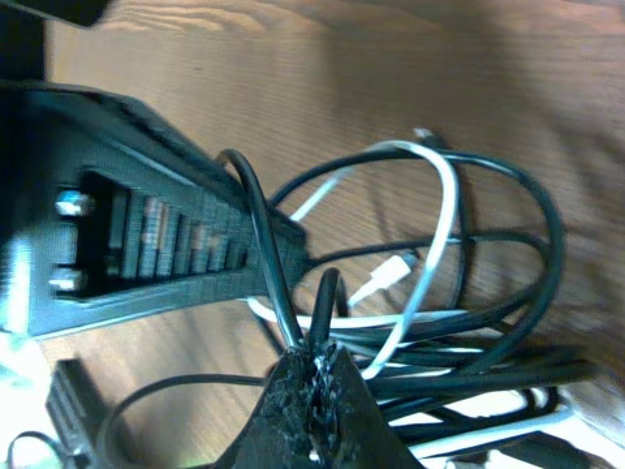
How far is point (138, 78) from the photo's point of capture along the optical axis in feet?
1.57

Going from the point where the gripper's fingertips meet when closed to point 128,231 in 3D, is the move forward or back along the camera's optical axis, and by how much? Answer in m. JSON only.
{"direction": "forward", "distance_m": 0.018}

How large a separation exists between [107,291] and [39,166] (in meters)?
0.04

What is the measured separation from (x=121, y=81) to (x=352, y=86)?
36.8cm

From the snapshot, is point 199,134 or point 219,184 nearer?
point 219,184

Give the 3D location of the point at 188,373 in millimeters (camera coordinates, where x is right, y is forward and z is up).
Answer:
(-100, 339, -112)

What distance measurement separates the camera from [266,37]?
32.9cm

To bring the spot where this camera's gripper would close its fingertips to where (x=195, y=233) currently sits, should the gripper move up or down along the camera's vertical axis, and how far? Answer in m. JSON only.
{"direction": "up", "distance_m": 0.035}

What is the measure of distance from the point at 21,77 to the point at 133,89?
1.312 feet

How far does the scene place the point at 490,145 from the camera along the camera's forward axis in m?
0.20

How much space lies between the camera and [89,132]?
9.9cm

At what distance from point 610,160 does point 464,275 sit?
0.07 metres

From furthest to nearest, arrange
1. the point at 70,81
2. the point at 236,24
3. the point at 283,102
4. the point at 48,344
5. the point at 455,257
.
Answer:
the point at 70,81
the point at 48,344
the point at 236,24
the point at 283,102
the point at 455,257

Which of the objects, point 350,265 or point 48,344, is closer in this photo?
point 350,265

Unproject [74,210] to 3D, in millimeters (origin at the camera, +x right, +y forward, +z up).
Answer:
(-59, 103, 6)

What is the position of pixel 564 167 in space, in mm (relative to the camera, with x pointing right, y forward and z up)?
(106, 179, 28)

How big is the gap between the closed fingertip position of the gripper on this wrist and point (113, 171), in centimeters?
6.9

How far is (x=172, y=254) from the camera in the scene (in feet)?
0.38

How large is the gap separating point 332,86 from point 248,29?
0.403ft

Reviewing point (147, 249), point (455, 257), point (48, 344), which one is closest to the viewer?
point (147, 249)

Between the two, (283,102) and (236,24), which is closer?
(283,102)

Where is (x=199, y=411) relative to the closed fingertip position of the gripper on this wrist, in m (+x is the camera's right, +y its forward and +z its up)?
(-0.085, 0.227, -0.101)

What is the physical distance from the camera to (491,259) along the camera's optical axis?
194mm

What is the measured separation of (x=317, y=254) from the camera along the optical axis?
0.26m

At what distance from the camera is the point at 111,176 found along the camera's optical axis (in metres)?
0.10

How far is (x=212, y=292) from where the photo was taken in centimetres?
11.9

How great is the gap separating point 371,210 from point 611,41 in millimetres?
130
